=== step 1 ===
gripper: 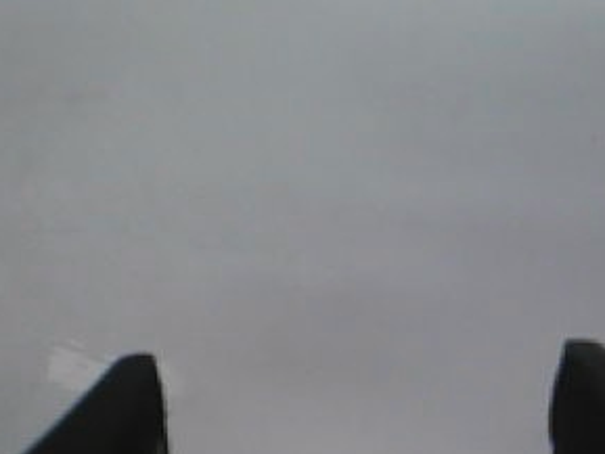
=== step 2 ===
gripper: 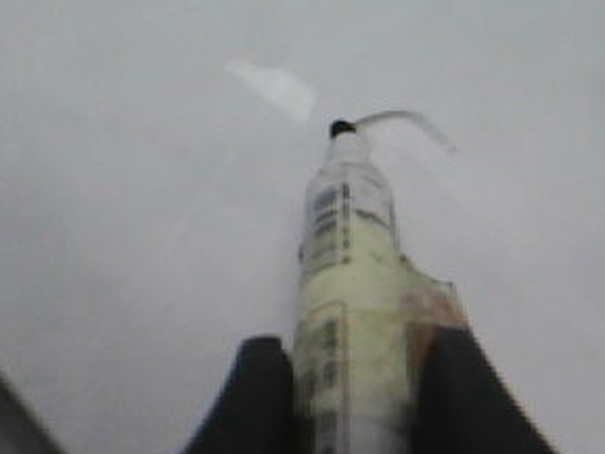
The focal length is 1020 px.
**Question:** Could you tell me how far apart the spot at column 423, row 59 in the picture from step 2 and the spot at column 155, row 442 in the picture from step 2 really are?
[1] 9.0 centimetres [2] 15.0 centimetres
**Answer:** 1

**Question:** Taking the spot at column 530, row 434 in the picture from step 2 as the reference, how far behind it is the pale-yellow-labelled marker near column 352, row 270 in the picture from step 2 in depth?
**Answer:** 3.0 centimetres.

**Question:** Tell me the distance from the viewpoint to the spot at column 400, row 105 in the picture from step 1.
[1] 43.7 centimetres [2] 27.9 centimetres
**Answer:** 2

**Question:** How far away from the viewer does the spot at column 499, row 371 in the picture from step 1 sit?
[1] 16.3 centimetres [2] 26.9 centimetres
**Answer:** 2

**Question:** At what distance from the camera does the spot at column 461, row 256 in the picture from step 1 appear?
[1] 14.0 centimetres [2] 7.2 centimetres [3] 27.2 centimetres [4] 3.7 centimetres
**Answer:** 3

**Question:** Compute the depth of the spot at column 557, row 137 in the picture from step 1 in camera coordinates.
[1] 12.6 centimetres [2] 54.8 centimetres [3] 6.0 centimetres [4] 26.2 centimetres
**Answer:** 4

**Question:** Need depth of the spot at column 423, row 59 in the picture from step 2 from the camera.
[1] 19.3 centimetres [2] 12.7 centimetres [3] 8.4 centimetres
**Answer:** 1

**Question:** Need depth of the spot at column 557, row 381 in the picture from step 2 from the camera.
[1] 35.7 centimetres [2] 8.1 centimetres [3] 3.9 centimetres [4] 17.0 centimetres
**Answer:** 4

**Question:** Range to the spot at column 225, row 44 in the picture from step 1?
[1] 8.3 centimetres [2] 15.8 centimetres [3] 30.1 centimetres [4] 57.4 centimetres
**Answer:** 3

